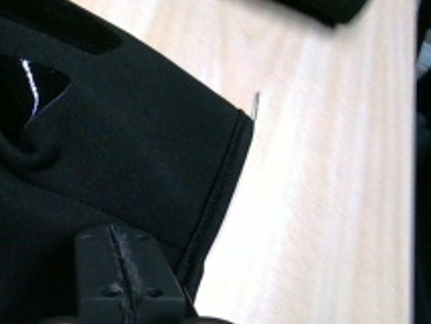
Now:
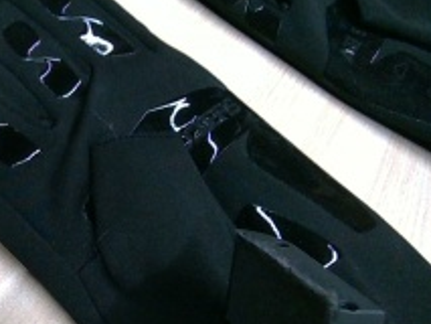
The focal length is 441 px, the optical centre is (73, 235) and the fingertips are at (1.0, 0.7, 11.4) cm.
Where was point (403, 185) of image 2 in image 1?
[186, 17]
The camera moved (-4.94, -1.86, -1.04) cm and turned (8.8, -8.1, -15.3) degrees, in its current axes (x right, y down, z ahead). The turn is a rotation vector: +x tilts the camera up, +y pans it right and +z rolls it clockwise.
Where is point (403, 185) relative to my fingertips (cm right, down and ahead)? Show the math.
Match in image 1: (186, 17)
Lens distortion: small
Corrected for the turn = (186, 17) rotated by (-8.8, 8.1, 15.3) degrees = (292, 131)
Disparity in x = 292 − 403 = -111 px
Pixels from centre = 292 − 73 = 219 px
Depth = (focal length × move right − pixels from centre × move ahead) / disparity = (441 × (-4.94) − 219 × (-1.04)) / (-111) = (-2178.54 − (-227.76)) / (-111) = -1950.78 / (-111) = 17.6 cm
Right of the camera ≈ 13.4 cm
Down from the camera ≈ -2.0 cm
Offset = (right, down, depth) − fingertips = (13.4, -2.0, 17.6) − (1.0, 0.7, 11.4) = (12.4, -2.7, 6.2) cm
Between the fingers? no
